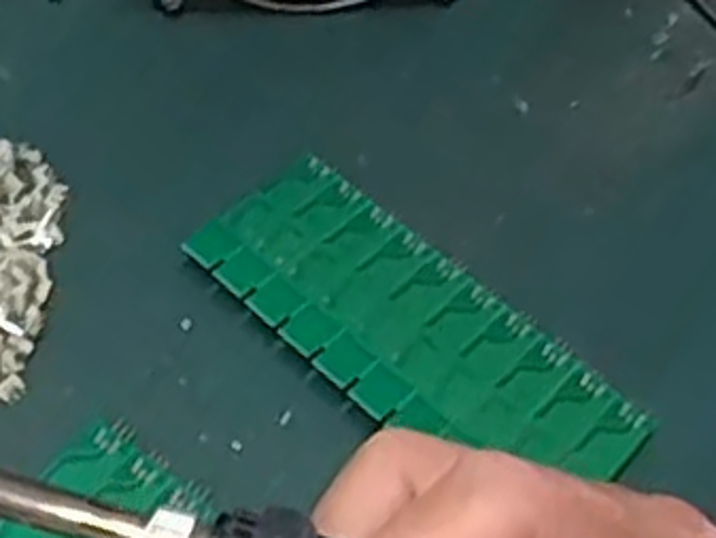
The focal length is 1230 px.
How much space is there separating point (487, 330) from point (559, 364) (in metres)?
0.024

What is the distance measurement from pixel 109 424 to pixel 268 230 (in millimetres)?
81

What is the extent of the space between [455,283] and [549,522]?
0.604 ft

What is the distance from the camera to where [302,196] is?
16.04 inches

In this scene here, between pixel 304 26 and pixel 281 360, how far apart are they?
143 mm

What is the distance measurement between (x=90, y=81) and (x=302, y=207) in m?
0.094

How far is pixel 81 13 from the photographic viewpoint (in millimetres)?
449

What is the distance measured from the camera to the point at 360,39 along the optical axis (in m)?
0.461

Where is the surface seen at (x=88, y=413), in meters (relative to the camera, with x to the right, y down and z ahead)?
(-0.080, 0.043, 0.364)

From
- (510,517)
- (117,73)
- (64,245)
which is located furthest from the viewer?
(117,73)

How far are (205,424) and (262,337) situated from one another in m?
0.033

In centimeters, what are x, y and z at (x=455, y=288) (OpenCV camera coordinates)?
(3.0, 0.6, 39.7)

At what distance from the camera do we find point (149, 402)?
1.213ft

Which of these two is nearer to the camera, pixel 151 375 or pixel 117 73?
pixel 151 375

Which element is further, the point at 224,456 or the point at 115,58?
the point at 115,58

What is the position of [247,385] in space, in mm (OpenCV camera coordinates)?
(-34, 35, 376)

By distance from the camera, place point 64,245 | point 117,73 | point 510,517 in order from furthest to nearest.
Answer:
point 117,73 → point 64,245 → point 510,517

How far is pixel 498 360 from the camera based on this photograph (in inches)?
15.17

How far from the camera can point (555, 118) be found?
0.455m

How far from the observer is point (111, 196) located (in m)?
0.405

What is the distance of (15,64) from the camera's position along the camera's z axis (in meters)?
0.432

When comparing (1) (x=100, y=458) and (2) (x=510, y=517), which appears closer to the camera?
(2) (x=510, y=517)

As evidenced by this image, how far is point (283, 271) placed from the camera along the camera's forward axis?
0.387 meters
